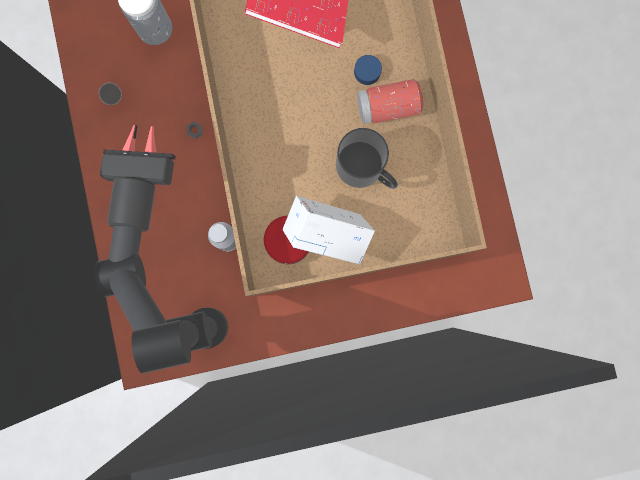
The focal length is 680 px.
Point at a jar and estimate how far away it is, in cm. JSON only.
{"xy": [390, 101], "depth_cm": 118.5}
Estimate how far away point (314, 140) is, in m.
1.242
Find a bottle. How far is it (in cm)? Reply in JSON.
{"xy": [222, 236], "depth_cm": 110.9}
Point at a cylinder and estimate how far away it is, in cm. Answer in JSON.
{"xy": [367, 69], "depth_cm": 122.9}
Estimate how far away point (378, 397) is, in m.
1.120
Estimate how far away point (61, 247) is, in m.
1.522
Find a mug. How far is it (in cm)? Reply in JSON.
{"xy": [363, 159], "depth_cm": 123.5}
